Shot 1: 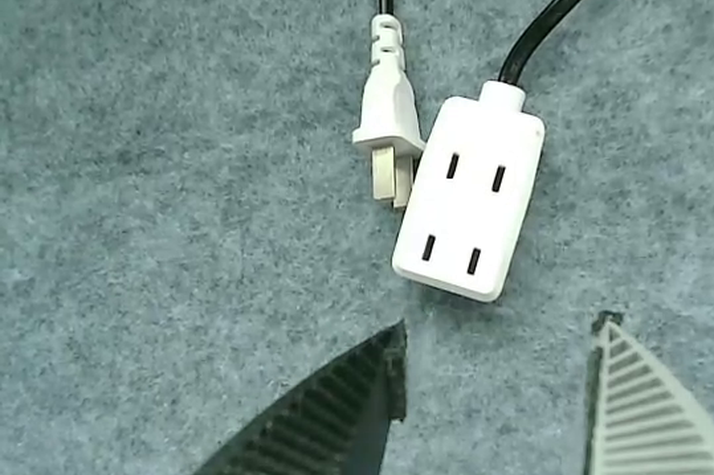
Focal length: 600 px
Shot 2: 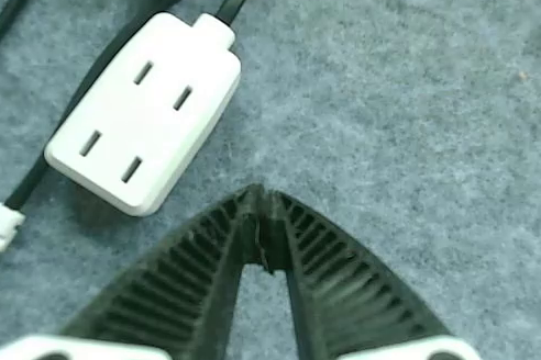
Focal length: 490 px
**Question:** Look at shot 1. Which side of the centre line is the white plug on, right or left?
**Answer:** right

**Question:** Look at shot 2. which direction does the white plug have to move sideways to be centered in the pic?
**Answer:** right

